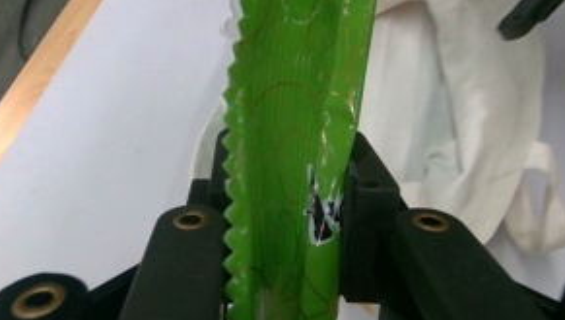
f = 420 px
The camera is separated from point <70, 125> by 0.399 m.
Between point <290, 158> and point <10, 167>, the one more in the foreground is point <290, 158>.
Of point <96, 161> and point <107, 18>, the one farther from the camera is point <107, 18>.
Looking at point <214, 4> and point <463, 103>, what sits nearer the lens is point <463, 103>.
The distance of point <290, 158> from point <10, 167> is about 0.390 m.
